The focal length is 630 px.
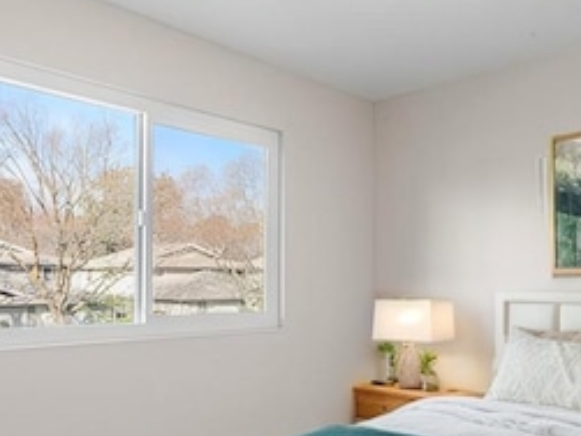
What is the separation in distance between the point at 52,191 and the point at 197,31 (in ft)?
3.90

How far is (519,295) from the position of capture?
3637 millimetres

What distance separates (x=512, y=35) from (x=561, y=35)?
266mm

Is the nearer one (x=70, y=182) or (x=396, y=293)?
(x=70, y=182)

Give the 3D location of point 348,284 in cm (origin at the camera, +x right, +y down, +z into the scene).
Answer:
(42, 49, 441)

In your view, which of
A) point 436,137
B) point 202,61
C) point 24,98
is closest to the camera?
point 24,98

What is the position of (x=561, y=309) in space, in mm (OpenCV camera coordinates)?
(1531, 525, 3435)

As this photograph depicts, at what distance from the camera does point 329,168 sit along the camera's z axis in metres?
4.35

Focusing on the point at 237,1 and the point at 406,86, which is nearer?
the point at 237,1

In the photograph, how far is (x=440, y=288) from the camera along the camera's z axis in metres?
4.16

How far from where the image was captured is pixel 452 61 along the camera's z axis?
390cm

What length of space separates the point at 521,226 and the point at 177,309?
2121mm

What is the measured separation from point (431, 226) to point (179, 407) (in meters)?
2.06

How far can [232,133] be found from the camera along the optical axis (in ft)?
12.5

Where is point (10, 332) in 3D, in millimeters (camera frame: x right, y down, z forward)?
(-1253, 527, 2821)

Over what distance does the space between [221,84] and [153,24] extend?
496 millimetres

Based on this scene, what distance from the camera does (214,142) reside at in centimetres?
376

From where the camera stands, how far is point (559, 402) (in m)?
2.81

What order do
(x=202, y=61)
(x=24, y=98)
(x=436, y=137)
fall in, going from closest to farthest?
(x=24, y=98), (x=202, y=61), (x=436, y=137)

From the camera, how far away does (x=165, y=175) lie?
3.50 metres

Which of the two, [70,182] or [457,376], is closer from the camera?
[70,182]

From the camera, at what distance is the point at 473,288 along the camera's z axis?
3982 millimetres

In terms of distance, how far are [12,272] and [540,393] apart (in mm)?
2533
